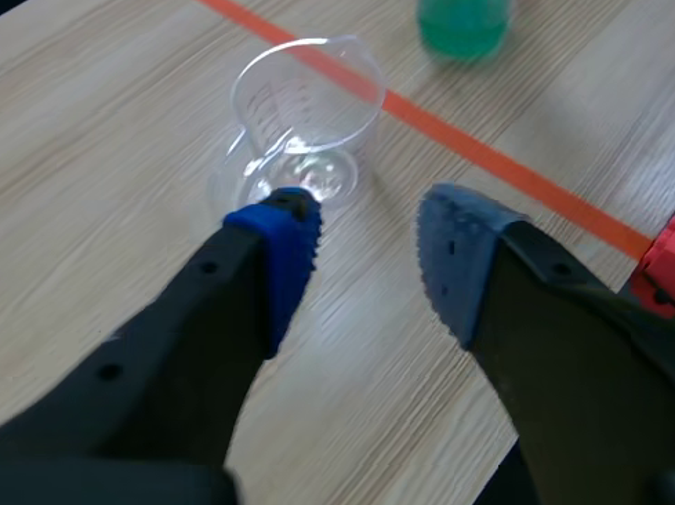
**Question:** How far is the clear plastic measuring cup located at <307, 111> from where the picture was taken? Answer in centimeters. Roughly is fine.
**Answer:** 39

